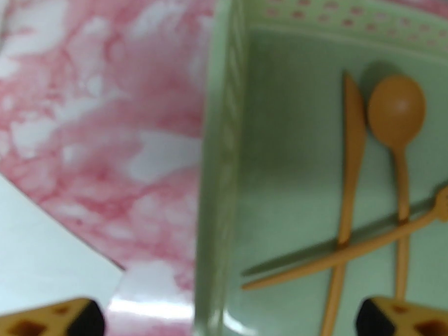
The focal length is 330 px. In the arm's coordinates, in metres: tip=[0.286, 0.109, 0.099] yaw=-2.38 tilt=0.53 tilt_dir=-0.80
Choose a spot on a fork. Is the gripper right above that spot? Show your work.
Fork: at (367, 243)
Where the gripper would land: (236, 253)
Error right in the image ≈ 0.078 m
Error up in the image ≈ 0.004 m
Image right, in the arm's axes = (cos(yaw), sin(yaw)) = (cos(-2.38), sin(-2.38)) = (-0.724, -0.690)
Image up, in the arm's axes = (-sin(yaw), cos(yaw)) = (0.690, -0.724)
Move = error right × image right + error up × image up = 0.078 × (-0.724, -0.690) + 0.004 × (0.690, -0.724) = (-0.054, -0.057) m
New position = tip + move = (0.286, 0.109) + (-0.054, -0.057) = (0.232, 0.052) m
Length of the move = √((-0.054)² + (-0.057)²) = 0.079 m
Lined up (within 0.02 m)? 0.079 ≥ 0.02, so no
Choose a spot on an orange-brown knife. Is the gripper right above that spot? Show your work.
Orange-brown knife: at (353, 145)
Where the gripper would land: (236, 253)
Error right in the image ≈ 0.069 m
Error up in the image ≈ 0.063 m
Image right, in the arm's axes = (cos(yaw), sin(yaw)) = (cos(-2.38), sin(-2.38)) = (-0.724, -0.690)
Image up, in the arm's axes = (-sin(yaw), cos(yaw)) = (0.690, -0.724)
Move = error right × image right + error up × image up = 0.069 × (-0.724, -0.690) + 0.063 × (0.690, -0.724) = (-0.006, -0.093) m
New position = tip + move = (0.286, 0.109) + (-0.006, -0.093) = (0.280, 0.016) m
Length of the move = √((-0.006)² + (-0.093)²) = 0.093 m
Lined up (within 0.02 m)? 0.093 ≥ 0.02, so no
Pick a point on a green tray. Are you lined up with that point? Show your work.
Green tray: at (211, 170)
Where the gripper would land: (236, 253)
Error right in the image ≈ -0.008 m
Error up in the image ≈ 0.048 m
Image right, in the arm's axes = (cos(yaw), sin(yaw)) = (cos(-2.38), sin(-2.38)) = (-0.724, -0.690)
Image up, in the arm's axes = (-sin(yaw), cos(yaw)) = (0.690, -0.724)
Move = error right × image right + error up × image up = -0.008 × (-0.724, -0.690) + 0.048 × (0.690, -0.724) = (0.039, -0.029) m
New position = tip + move = (0.286, 0.109) + (0.039, -0.029) = (0.325, 0.080) m
Length of the move = √(0.039² + (-0.029)²) = 0.049 m
Lined up (within 0.02 m)? 0.049 ≥ 0.02, so no
